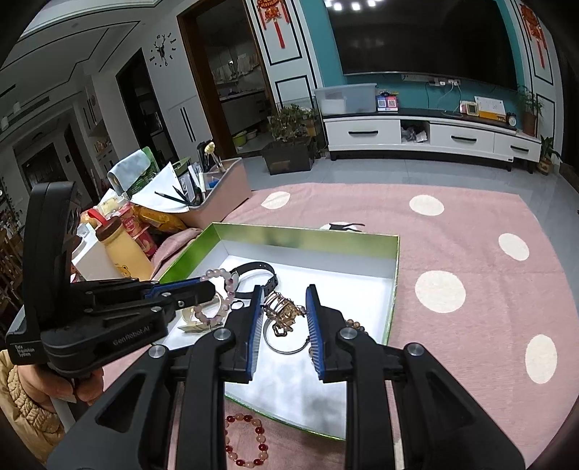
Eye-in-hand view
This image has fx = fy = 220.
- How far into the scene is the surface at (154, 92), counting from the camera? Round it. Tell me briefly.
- The surface at (154, 92) has a depth from the camera of 2.2 m.
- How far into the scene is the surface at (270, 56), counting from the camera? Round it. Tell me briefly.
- The surface at (270, 56) has a depth from the camera of 1.6 m.
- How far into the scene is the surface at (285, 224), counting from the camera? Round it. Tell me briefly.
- The surface at (285, 224) has a depth from the camera of 0.4 m.
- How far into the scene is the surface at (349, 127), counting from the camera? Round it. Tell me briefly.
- The surface at (349, 127) has a depth from the camera of 1.5 m.
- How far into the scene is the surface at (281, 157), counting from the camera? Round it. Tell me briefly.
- The surface at (281, 157) has a depth from the camera of 1.7 m.
